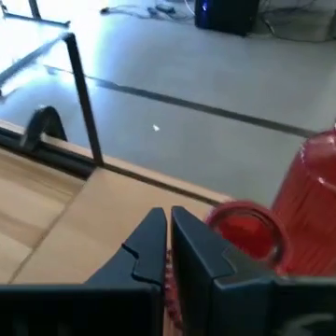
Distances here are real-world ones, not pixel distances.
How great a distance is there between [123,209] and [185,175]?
1.259 metres

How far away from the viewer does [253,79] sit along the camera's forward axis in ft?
6.915

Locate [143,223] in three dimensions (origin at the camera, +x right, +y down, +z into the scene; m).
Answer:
(-0.008, 0.016, 0.090)

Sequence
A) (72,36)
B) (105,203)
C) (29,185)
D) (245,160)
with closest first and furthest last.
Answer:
(72,36), (105,203), (29,185), (245,160)

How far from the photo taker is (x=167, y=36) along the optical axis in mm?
2565

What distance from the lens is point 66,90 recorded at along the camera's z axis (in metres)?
2.008

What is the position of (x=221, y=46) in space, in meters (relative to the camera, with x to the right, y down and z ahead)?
(0.415, -0.958, 2.432)

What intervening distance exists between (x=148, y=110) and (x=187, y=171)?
1.778ft

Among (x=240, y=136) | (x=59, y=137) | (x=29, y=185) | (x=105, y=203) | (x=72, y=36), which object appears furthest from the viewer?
(x=240, y=136)

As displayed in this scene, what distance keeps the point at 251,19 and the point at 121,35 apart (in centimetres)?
106.7

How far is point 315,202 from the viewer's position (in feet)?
0.489

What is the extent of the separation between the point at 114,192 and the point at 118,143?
55.83 inches

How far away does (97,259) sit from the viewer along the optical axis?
22.9cm

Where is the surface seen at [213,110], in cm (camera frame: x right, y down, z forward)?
(26.8, -34.7, 186.9)

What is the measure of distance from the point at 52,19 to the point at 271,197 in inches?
104.06

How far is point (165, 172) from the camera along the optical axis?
1527mm

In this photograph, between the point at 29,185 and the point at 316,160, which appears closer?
the point at 316,160

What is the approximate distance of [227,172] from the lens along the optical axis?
153.5cm

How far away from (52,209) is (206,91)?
1.807 m

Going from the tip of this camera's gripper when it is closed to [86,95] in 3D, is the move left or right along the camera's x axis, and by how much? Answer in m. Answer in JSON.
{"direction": "left", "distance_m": 0.066}

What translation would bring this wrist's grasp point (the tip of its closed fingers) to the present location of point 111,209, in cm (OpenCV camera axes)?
(-4.9, 1.8, 15.1)

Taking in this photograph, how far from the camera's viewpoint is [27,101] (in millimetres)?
1936

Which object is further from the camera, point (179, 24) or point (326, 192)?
point (179, 24)

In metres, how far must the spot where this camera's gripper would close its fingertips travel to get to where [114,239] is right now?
0.145

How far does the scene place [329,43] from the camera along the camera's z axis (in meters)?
2.481

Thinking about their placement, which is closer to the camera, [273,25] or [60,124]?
[60,124]

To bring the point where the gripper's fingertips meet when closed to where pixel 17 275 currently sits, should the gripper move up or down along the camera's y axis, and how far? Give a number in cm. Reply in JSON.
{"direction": "down", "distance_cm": 6.3}
